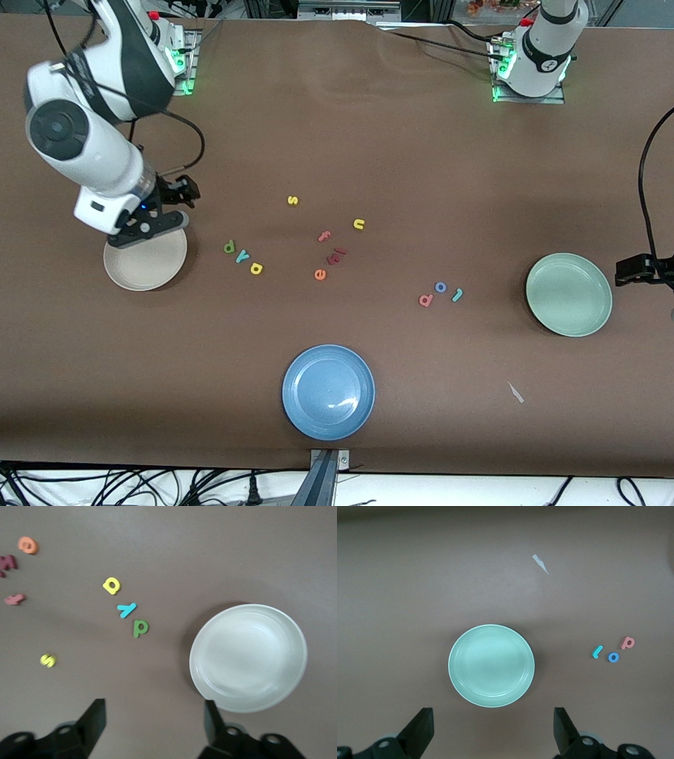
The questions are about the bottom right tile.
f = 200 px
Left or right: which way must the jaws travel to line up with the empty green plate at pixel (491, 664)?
Left

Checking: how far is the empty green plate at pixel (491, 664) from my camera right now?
0.488 m

